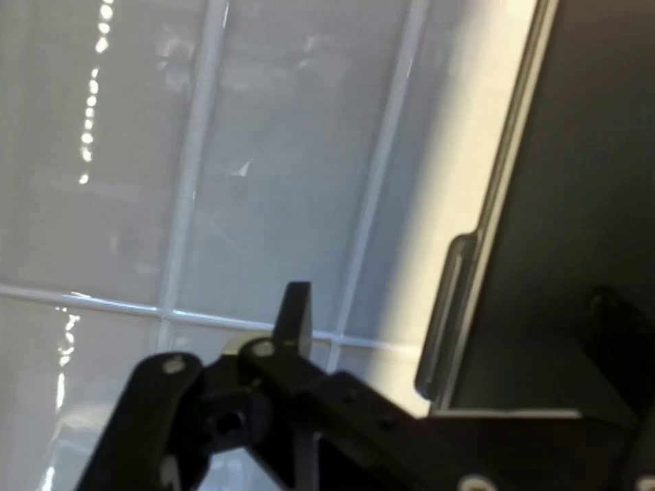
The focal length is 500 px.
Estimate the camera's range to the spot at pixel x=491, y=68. about 0.289 metres
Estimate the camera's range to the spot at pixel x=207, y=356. about 0.301 metres
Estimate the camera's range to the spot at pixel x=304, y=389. about 0.094 metres
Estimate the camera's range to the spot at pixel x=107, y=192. about 0.271 metres
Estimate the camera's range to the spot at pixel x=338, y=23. about 0.270 metres
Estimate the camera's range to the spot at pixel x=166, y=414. about 0.093 metres
